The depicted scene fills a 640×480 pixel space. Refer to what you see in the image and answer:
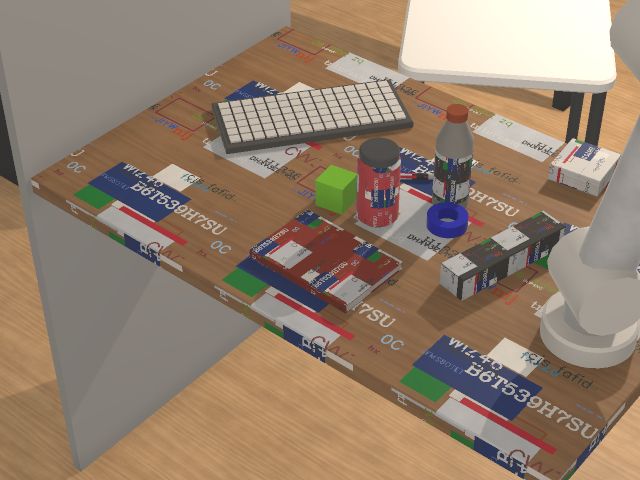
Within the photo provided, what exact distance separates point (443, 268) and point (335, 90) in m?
0.482

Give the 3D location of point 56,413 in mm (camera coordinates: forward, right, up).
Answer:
(2386, -510, -336)

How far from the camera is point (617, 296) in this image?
58.20 inches

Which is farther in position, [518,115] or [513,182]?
[518,115]

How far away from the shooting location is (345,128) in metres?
1.931

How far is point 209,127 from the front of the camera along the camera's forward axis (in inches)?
77.09

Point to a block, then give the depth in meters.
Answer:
(336, 189), 1.761 meters

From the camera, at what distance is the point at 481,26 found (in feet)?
8.592

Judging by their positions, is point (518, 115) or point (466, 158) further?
point (518, 115)

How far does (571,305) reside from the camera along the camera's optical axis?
4.939 feet

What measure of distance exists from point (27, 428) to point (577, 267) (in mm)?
1267

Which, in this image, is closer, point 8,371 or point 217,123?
point 217,123

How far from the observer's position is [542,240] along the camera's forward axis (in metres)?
1.685

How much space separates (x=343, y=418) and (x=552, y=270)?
91.8 centimetres

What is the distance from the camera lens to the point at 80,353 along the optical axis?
212.7cm

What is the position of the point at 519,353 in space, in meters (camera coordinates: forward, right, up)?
(1.565, 0.253, -0.144)

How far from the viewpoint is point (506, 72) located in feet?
8.126

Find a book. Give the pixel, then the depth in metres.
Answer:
(326, 260), 1.686 metres

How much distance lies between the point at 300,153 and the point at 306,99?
0.418 feet
